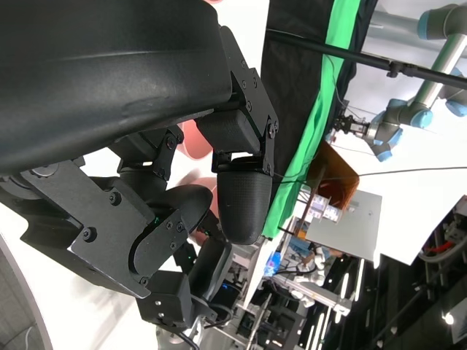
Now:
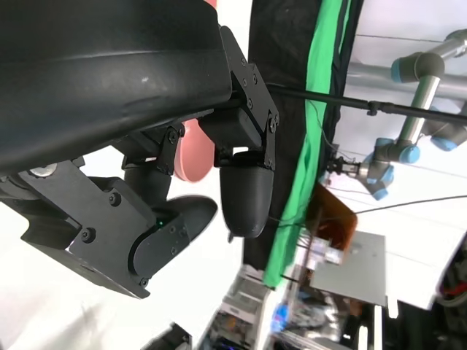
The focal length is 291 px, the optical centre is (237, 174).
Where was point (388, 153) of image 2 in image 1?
[400, 116]
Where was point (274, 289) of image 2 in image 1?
[271, 239]
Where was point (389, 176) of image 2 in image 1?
[397, 139]
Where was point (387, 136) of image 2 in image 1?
[402, 97]
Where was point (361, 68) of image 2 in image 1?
[386, 18]
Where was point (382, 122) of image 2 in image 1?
[399, 81]
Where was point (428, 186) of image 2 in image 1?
[434, 150]
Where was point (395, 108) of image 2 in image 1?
[417, 71]
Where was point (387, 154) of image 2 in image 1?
[398, 116]
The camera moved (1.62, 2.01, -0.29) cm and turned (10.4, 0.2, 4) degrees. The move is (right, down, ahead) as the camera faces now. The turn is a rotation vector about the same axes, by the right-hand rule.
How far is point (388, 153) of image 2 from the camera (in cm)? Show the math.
Match in image 1: (400, 116)
Lens distortion: small
Without the rotation = (400, 116) rotated by (-10.4, -0.2, -4) degrees = (393, 159)
Parallax in y = 159 − 153 = 6 px, too small to triangulate
Depth ≈ 121.1 cm
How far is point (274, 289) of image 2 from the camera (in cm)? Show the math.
Match in image 1: (271, 239)
Lens distortion: small
Without the rotation = (271, 239) rotated by (-10.4, -0.2, -4) degrees = (279, 295)
Parallax in y = 295 − 289 = 6 px, too small to triangulate
Depth ≈ 114.1 cm
